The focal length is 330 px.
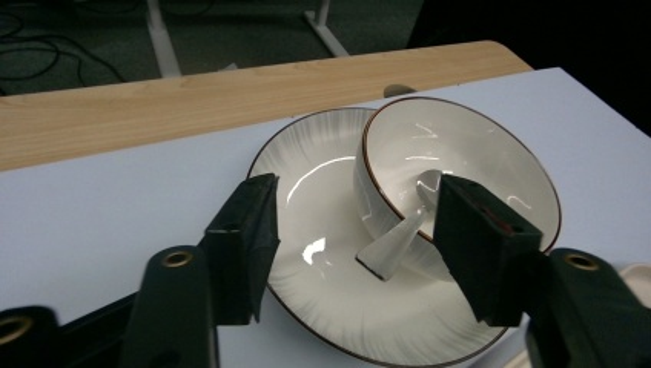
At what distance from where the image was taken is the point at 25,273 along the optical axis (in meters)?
0.175

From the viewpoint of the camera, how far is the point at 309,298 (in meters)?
0.179

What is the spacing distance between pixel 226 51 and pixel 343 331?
150.3 centimetres

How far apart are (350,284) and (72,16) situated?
175.0 cm

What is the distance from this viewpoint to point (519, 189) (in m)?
0.205

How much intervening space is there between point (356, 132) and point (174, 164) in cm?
13.6

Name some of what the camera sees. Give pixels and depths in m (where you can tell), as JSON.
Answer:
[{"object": "saucer", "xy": [323, 190], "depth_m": 0.233}, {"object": "white spoon", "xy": [399, 233]}, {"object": "bowl", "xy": [493, 161], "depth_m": 0.216}]

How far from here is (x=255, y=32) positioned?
5.178ft

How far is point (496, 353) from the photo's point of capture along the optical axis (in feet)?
0.618

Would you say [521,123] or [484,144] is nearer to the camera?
[484,144]

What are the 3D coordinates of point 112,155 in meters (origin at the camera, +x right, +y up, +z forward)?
(-0.146, 0.020, 0.227)

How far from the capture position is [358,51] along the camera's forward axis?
166.7 cm

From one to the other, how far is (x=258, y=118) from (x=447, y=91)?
0.202 metres

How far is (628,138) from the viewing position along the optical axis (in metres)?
0.374

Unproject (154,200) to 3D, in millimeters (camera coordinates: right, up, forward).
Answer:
(-111, -10, 214)

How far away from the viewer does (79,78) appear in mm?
1173

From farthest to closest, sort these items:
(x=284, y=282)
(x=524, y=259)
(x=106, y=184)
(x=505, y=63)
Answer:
(x=505, y=63), (x=106, y=184), (x=284, y=282), (x=524, y=259)

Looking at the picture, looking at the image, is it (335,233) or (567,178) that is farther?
(567,178)
